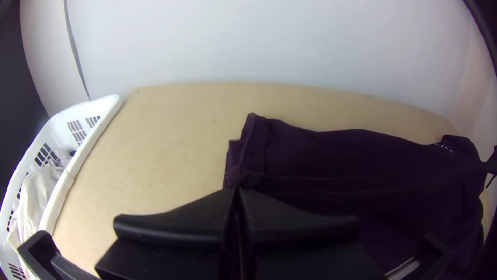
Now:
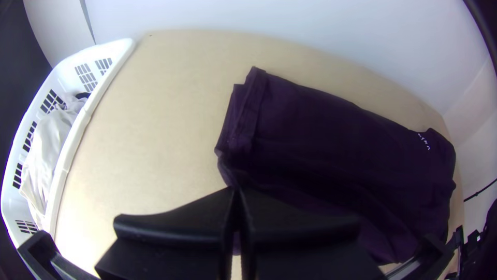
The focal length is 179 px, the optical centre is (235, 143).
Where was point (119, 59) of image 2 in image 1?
[105, 116]
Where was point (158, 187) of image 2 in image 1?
hidden
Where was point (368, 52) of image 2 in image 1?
[364, 76]
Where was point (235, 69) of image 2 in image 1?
[230, 119]
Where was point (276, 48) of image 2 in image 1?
[272, 91]
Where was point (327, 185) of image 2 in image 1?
hidden
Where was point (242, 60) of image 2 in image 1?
[236, 108]
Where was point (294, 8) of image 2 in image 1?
[284, 46]
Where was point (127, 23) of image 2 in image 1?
[119, 78]
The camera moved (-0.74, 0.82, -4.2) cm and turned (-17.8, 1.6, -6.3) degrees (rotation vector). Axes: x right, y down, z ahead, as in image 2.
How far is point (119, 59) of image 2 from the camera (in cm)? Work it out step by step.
Same point in image 1: (105, 116)
Lens distortion: too large to triangulate
Depth ≈ 28.0 cm
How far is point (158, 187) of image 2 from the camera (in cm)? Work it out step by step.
Same point in image 1: hidden, so can't triangulate
Depth ≈ 19.3 cm
